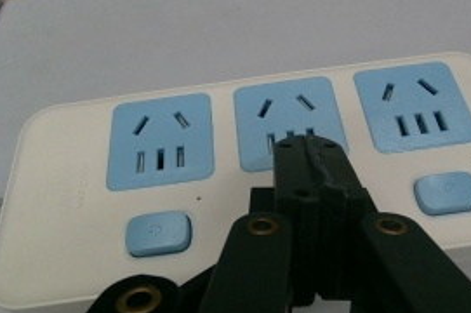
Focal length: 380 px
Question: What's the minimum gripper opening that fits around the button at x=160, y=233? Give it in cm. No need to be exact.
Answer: 1 cm

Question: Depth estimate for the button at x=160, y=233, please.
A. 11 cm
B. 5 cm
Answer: A

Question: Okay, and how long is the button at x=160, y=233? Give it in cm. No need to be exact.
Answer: 2 cm

